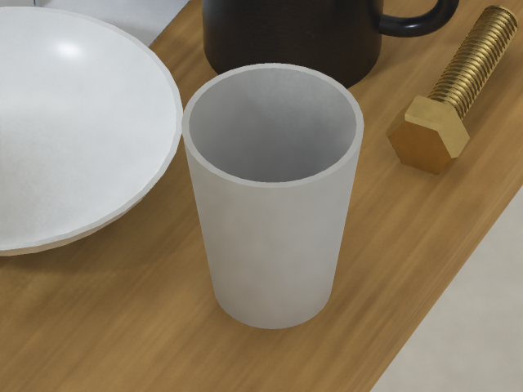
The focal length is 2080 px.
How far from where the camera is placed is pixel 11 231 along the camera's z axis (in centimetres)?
92.3

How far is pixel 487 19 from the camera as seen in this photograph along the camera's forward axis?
996 mm

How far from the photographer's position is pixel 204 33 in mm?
1004

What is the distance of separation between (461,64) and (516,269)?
1174 mm

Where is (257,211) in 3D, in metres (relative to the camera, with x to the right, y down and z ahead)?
(-0.002, 0.006, 0.825)

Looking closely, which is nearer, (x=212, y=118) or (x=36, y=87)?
(x=212, y=118)

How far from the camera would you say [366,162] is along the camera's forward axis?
3.151 ft

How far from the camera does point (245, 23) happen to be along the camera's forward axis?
964 mm

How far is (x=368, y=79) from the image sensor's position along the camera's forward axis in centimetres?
100.1

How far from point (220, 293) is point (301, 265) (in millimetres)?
48

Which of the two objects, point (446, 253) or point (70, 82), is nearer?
point (446, 253)

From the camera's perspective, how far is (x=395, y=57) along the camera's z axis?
101.2cm

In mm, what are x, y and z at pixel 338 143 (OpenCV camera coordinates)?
(32, -22, 866)

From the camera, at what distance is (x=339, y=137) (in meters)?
0.864

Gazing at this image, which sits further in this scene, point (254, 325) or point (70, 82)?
point (70, 82)

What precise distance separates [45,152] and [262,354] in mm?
155

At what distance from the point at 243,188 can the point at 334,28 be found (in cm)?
17.0
